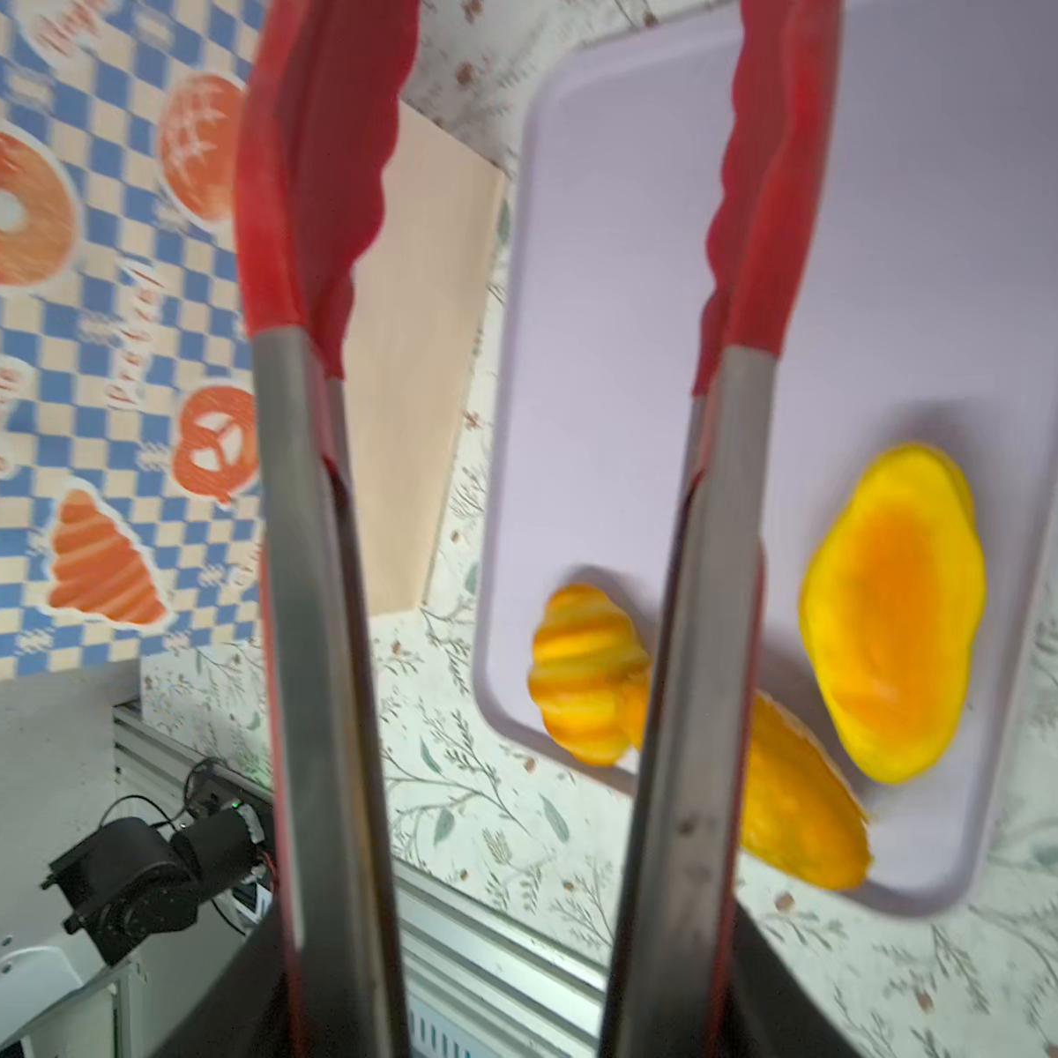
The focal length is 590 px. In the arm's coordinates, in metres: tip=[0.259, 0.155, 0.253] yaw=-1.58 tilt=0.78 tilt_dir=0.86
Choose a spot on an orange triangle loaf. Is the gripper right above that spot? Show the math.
Orange triangle loaf: at (104, 578)
Where the gripper would land: (798, 627)
Offset right in the image ≈ -0.244 m
Offset up in the image ≈ 0.024 m
Image right, in the arm's axes = (cos(yaw), sin(yaw)) = (cos(-1.58), sin(-1.58)) = (-0.009, -1.000)
Image up, in the arm's axes = (-sin(yaw), cos(yaw)) = (1.000, -0.009)
Move = offset right × image right + offset up × image up = -0.244 × (-0.009, -1.000) + 0.024 × (1.000, -0.009) = (0.026, 0.244) m
New position = tip + move = (0.259, 0.155) + (0.026, 0.244) = (0.285, 0.399) m
Length of the move = √(0.026² + 0.244²) = 0.245 m
Lined up (within 0.02 m)? 0.245 ≥ 0.02, so no
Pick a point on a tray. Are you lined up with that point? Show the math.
Tray: at (992, 97)
Where the gripper would land: (798, 627)
Offset right in the image ≈ 0.072 m
Offset up in the image ≈ 0.206 m
Image right, in the arm's axes = (cos(yaw), sin(yaw)) = (cos(-1.58), sin(-1.58)) = (-0.009, -1.000)
Image up, in the arm's axes = (-sin(yaw), cos(yaw)) = (1.000, -0.009)
Move = offset right × image right + offset up × image up = 0.072 × (-0.009, -1.000) + 0.206 × (1.000, -0.009) = (0.205, -0.074) m
New position = tip + move = (0.259, 0.155) + (0.205, -0.074) = (0.464, 0.081) m
Length of the move = √(0.205² + (-0.074)²) = 0.218 m
Lined up (within 0.02 m)? 0.218 ≥ 0.02, so no
